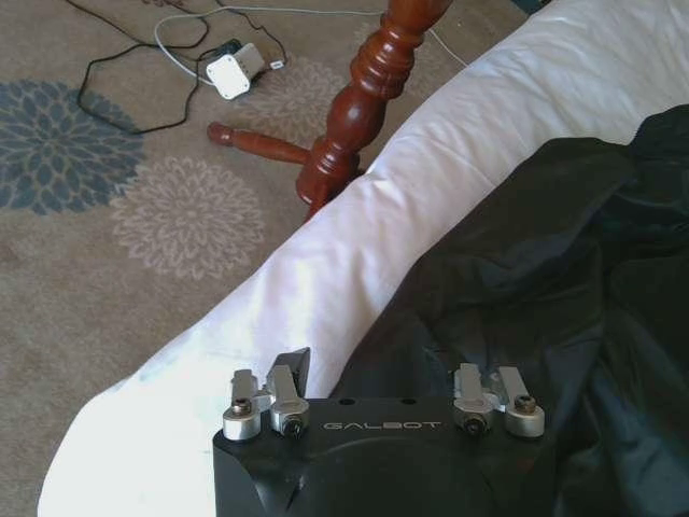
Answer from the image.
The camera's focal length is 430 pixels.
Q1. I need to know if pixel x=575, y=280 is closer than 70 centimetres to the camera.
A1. Yes.

